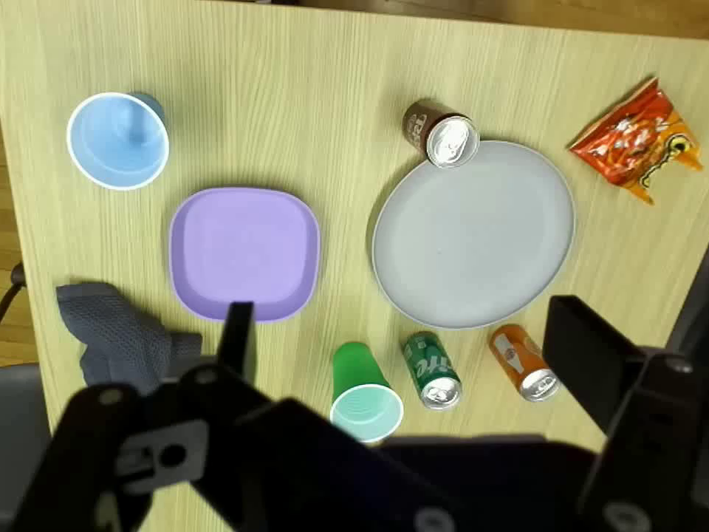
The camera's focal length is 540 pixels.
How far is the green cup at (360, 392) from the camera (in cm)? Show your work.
True size ≈ 8.3 cm
Opposite edges: (330, 412), (384, 378)
Size in the image = √((384 - 330)² + (412 - 378)²) = 64 px
Depth = focal length · true size / size in the image = 540 · 8.3 / 64 = 70.0 cm
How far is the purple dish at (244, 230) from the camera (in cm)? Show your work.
True size ≈ 18.6 cm
Opposite edges: (169, 251), (318, 257)
Size in the image = √((318 - 169)² + (257 - 251)²) = 149 px
Depth = focal length · true size / size in the image = 540 · 18.6 / 149 = 67.4 cm
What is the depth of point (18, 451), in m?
1.158
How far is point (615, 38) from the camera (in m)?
0.603
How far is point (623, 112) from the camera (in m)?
0.622
